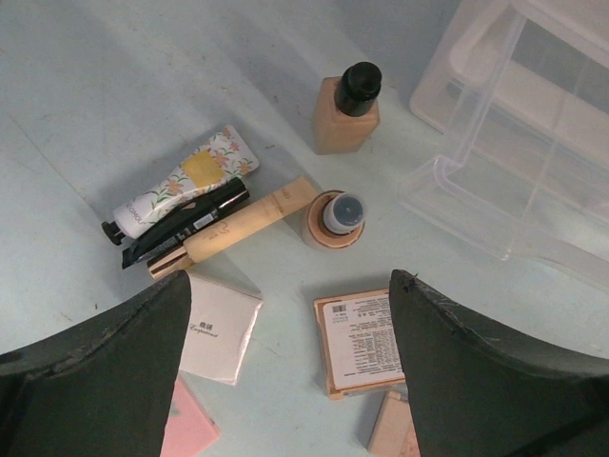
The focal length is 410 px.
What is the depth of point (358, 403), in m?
0.293
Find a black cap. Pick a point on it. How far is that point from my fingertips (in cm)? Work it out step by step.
Where the fingertips would meet: at (288, 279), depth: about 14.9 cm
Black cap: at (360, 85), depth: about 21.4 cm
Forward = object depth - fingertip depth = 21.4 - 14.9 = 6.5 cm
Right of the fingertips: about 3.7 cm
Down from the fingertips: about -9.4 cm
Straight-line distance = sqrt(forward^2 + right^2 + down^2) = sqrt(6.5^2 + 3.7^2 + (-9.4)^2) = 12.0 cm
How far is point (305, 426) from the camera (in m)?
0.289
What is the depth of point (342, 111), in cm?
23.7
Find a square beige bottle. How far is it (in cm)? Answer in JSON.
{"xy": [345, 111], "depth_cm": 23.4}
